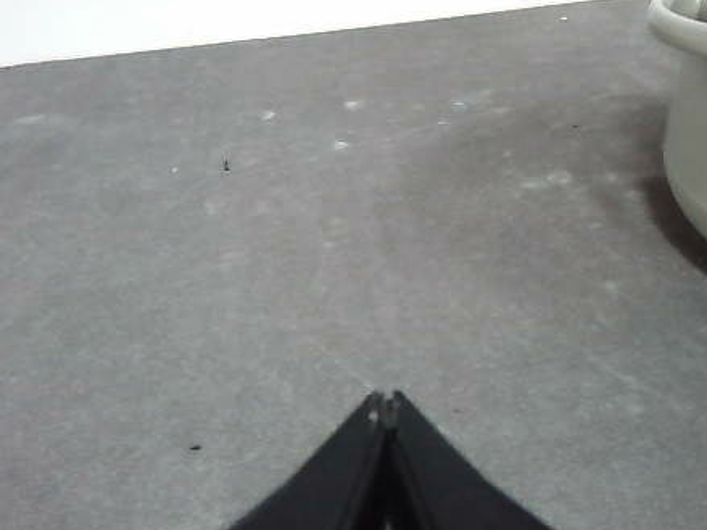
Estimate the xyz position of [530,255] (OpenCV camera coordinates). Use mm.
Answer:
(89, -5, 363)

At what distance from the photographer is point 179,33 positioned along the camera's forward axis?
720mm

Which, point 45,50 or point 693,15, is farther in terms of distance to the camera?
point 45,50

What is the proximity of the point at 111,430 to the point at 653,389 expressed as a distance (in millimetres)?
211

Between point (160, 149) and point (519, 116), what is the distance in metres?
0.251

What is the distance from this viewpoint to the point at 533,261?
0.359 meters

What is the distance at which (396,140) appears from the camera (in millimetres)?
494

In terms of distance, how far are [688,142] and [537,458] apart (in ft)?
0.545

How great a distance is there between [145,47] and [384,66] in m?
0.253

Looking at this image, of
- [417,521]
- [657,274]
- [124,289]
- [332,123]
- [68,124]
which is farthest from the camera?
[68,124]

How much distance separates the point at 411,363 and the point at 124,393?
11.9cm

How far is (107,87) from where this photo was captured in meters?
0.638

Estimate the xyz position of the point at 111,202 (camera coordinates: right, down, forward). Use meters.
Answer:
(-0.147, -0.038, 0.454)

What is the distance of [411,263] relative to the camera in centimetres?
36.8

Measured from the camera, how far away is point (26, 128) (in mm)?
571

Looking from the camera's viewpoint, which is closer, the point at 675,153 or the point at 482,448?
the point at 482,448

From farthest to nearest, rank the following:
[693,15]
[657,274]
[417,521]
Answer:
[657,274], [693,15], [417,521]

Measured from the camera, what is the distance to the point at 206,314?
0.348 meters

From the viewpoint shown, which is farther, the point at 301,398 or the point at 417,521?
the point at 301,398

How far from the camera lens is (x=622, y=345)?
0.301 m

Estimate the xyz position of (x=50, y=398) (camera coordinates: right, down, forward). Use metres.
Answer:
(-0.125, 0.055, 0.309)

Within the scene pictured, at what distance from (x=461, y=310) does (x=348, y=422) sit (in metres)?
0.224

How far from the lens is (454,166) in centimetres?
45.4
